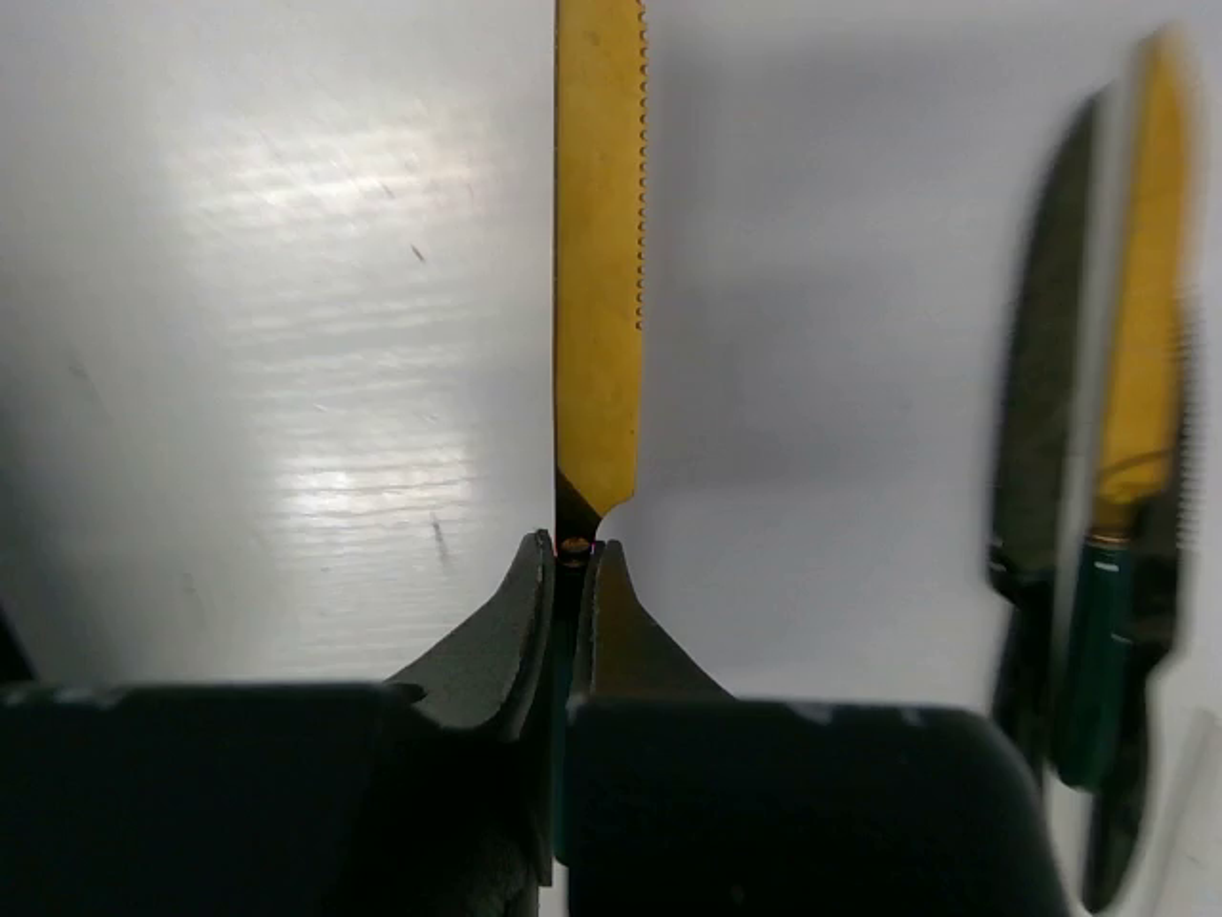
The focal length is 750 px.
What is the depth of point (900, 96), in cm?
14.8
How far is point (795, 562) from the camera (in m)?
0.186
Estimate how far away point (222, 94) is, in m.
0.143
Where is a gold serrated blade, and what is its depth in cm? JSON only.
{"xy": [600, 33], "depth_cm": 10.4}
